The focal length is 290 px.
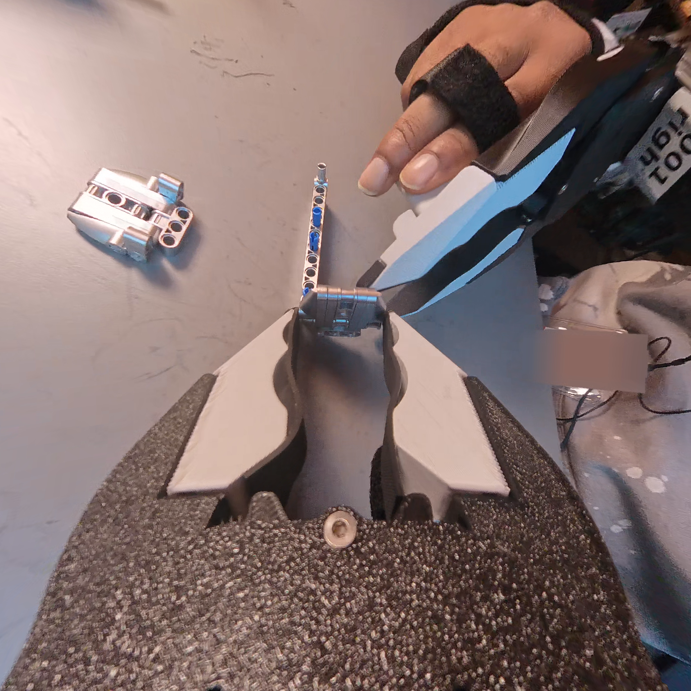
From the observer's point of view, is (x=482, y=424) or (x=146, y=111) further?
(x=146, y=111)

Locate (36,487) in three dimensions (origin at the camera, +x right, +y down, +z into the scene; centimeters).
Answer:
(-10.2, 4.7, 9.6)

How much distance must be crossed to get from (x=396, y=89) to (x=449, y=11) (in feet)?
0.44

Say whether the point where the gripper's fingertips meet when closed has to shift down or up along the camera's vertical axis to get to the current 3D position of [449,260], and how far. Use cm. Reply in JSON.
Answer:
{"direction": "up", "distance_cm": 3.3}

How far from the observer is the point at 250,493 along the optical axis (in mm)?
64

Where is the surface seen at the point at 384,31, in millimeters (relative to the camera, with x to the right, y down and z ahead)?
(38, -301, 278)

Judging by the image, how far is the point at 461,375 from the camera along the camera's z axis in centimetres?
9.4

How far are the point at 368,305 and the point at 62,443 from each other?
0.12 m

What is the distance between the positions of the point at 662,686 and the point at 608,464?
232mm

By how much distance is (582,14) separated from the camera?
130mm

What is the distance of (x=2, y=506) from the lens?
0.299 feet

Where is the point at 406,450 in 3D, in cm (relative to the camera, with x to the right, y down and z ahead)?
(1.5, 2.5, 7.0)

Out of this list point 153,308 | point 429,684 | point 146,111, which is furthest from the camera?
point 146,111

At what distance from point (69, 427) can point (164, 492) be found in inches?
2.88

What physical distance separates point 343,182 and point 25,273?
0.566 ft

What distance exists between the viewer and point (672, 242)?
114.6cm

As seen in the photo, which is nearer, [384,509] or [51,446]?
[51,446]

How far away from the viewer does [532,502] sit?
0.06 metres

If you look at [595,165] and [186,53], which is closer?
[595,165]

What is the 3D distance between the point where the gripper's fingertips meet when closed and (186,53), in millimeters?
181

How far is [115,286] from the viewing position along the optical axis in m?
0.12

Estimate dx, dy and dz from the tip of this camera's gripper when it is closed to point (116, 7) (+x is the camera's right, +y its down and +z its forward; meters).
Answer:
(-0.123, -0.167, 0.003)

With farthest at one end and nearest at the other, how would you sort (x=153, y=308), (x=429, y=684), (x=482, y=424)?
(x=153, y=308) → (x=482, y=424) → (x=429, y=684)

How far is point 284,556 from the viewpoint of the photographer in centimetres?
4.8

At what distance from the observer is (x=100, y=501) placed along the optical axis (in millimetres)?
60

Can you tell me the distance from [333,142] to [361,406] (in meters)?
0.18

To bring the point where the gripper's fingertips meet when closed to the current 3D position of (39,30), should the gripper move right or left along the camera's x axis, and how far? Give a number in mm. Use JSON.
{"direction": "left", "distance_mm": 142}
